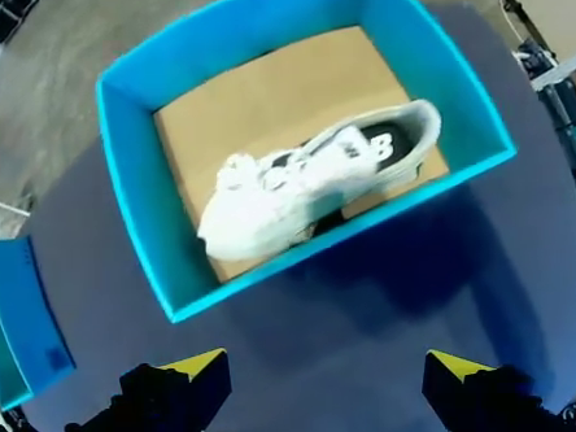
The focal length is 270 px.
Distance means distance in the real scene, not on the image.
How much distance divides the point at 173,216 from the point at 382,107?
0.31 m

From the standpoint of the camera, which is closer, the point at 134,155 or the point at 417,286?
the point at 134,155

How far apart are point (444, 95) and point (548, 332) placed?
46.8 centimetres

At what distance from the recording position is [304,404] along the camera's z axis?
0.33 meters

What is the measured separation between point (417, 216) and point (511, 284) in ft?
0.69

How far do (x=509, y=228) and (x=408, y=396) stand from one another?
312 mm

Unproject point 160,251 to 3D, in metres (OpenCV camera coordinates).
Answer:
(-0.128, 0.030, 0.249)

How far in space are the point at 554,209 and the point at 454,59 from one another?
1.156 ft

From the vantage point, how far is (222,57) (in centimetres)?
33.8

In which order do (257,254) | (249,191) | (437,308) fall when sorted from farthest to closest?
(437,308) > (257,254) > (249,191)

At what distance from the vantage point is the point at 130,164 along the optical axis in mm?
261

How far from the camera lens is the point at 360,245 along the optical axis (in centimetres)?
34.2

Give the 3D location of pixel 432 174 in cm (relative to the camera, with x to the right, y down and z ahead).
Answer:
(19.7, -6.4, 34.0)

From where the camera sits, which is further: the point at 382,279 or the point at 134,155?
the point at 382,279

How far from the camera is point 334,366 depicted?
1.093 feet

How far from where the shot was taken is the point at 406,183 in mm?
337

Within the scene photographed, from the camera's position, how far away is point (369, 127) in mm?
300

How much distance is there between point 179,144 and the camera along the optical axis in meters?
0.37

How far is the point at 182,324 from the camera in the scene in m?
0.35

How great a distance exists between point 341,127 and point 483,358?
16.13 inches

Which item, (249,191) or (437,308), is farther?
(437,308)

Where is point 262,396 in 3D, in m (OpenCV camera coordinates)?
(-0.046, 0.261, 0.338)

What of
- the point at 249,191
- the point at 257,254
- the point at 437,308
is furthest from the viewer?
the point at 437,308
